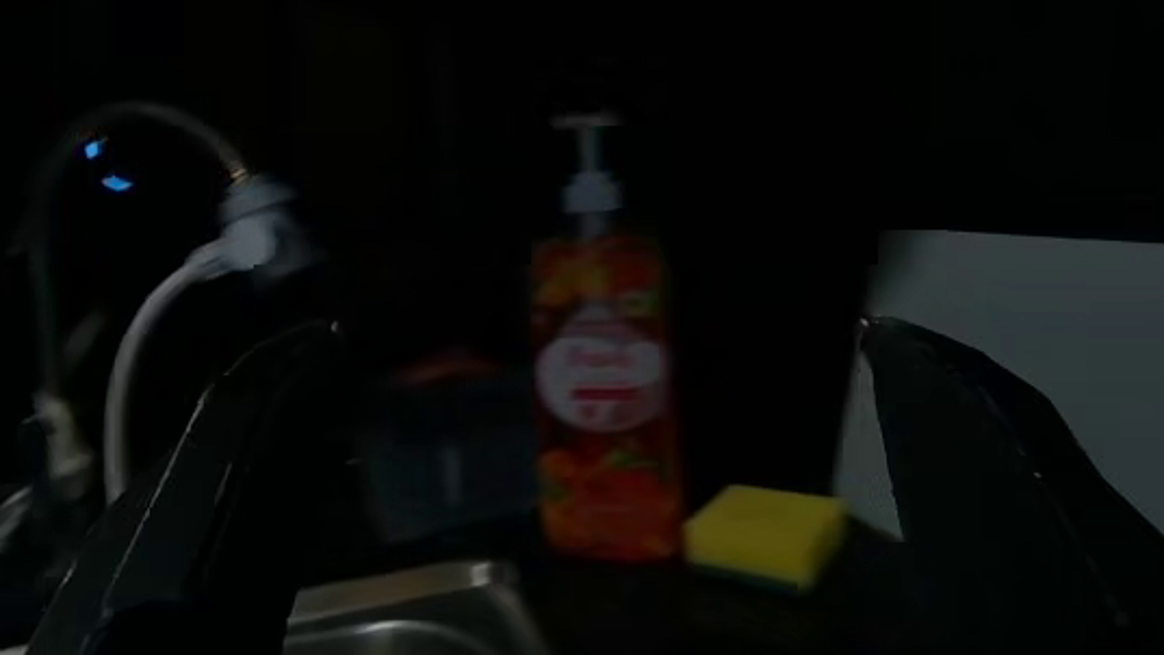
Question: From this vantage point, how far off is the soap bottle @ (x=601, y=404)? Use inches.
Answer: ~19.8 in

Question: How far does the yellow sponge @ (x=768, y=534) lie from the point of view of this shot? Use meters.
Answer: ~0.486 m

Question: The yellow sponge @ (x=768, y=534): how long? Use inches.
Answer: ~3.5 in

